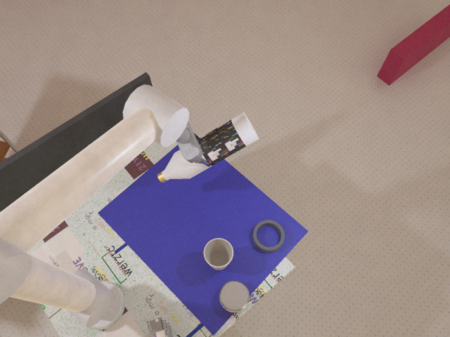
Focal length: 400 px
(1) Please report the distance between the lens and the bottle at (x=213, y=148). (Unit: m)
Solution: 1.1m
(2) Depth of the cup at (x=218, y=253) from the viewer (m)?
Solution: 1.2m
(3) Work out how far the bottle at (x=213, y=148) is from the cup at (x=218, y=253). (Unit: m)
Solution: 0.3m
(4) What depth would a depth sensor at the camera report for the can at (x=234, y=296) (m)?
Solution: 1.1m
(5) Depth of pixel (x=310, y=162) from the viewer (m)?
Solution: 2.1m
(6) Need to know if pixel (x=229, y=152) is further from the camera than pixel (x=369, y=111).
Solution: no
(7) What's the depth to pixel (x=168, y=102) (m)?
Solution: 0.9m
(8) Where along the depth axis is pixel (x=448, y=69), counting from the camera (m)?
Solution: 2.4m
